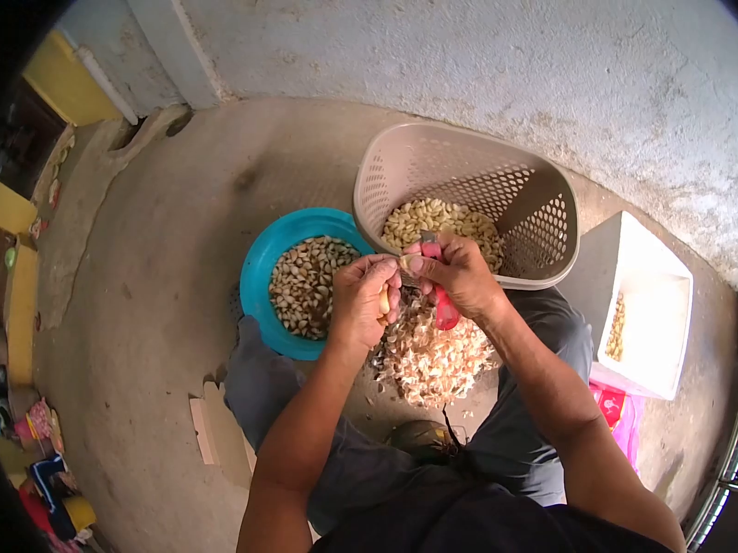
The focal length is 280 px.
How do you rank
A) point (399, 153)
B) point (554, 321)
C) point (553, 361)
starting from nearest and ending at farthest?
point (553, 361)
point (554, 321)
point (399, 153)

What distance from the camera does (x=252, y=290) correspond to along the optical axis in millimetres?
737

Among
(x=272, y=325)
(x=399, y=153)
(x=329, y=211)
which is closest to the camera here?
(x=399, y=153)

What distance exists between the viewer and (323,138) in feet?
3.392

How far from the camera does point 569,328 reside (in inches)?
13.55

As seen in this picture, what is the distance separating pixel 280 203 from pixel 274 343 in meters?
0.503

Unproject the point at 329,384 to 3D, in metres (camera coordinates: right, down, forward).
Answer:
(-0.050, 0.130, 0.325)

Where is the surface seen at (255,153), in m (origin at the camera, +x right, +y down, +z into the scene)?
(-0.460, -0.489, 0.986)

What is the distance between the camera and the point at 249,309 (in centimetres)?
72.0

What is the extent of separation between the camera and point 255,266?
751mm

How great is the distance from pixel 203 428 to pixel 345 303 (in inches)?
38.59

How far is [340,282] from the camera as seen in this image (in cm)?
36.0

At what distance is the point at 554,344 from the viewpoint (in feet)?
1.126

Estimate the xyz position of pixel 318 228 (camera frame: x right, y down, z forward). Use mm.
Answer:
(-148, -140, 805)

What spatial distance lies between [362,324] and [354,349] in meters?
0.034

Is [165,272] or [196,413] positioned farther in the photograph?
[165,272]

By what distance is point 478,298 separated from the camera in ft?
1.034

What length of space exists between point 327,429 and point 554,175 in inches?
25.28

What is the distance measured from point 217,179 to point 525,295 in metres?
1.153

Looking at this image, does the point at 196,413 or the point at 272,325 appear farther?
the point at 196,413

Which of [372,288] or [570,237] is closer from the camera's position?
[372,288]

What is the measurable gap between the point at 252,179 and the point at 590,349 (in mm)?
1120

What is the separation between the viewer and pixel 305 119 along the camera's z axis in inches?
40.48
